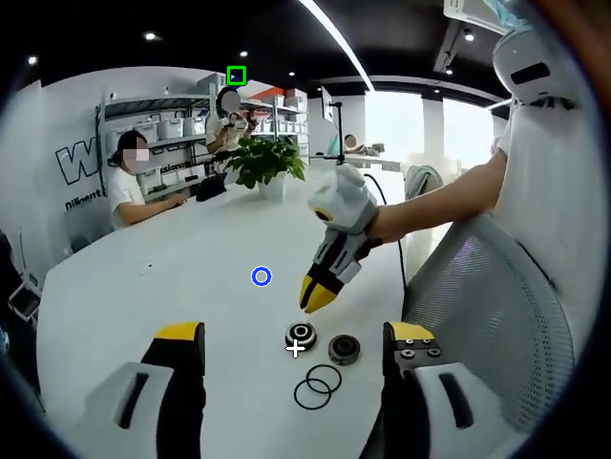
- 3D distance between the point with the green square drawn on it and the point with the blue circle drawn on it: 412.5 cm
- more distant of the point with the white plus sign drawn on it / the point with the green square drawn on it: the point with the green square drawn on it
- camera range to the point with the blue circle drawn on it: 40.9 cm
